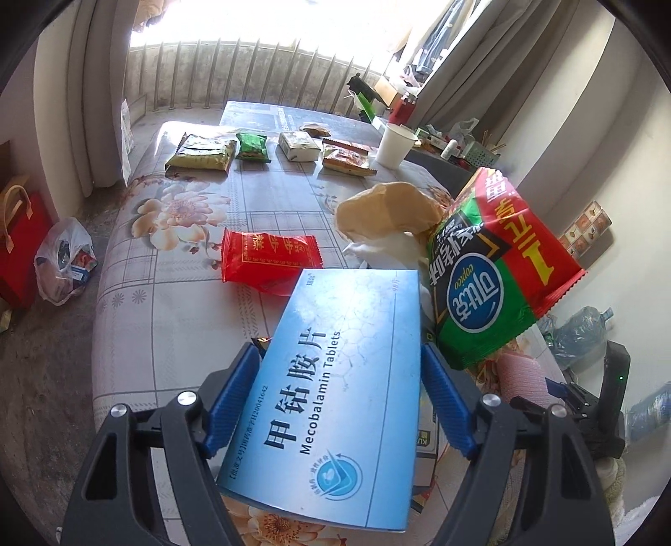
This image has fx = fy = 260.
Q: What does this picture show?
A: A black gripper with blue pads holds a light blue medicine box over a table scattered with snack packets and other small items.
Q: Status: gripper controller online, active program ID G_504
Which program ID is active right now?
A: The active program ID is G_504.
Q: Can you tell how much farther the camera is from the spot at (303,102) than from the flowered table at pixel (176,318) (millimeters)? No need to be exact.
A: 1561 mm
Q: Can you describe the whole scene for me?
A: A long table with a floral, checked covering stands in a room with curtains and a bright, railed opening at the far end. Colorful packets, a white cup and a light blue box held by a gripper are in view. Bags sit on the floor to the left, and clear plastic bottles are on the right.
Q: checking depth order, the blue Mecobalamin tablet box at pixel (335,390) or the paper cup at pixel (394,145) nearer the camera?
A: The blue Mecobalamin tablet box
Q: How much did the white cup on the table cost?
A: I can't tell its price from the photo.
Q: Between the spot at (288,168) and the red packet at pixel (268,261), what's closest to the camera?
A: The red packet at pixel (268,261)
